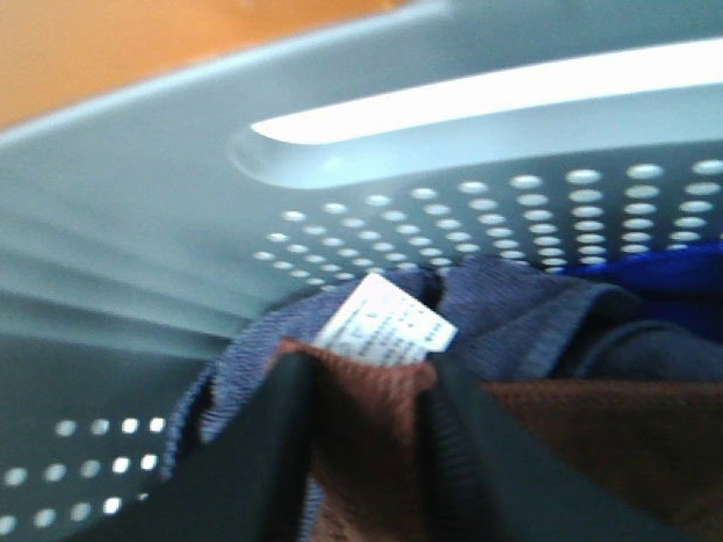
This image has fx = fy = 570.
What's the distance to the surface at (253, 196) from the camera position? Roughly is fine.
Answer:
12 cm
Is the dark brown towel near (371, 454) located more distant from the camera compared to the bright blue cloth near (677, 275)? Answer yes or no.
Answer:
no
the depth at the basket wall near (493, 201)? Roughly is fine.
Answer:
12 cm
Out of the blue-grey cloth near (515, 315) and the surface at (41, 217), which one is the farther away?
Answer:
the blue-grey cloth near (515, 315)
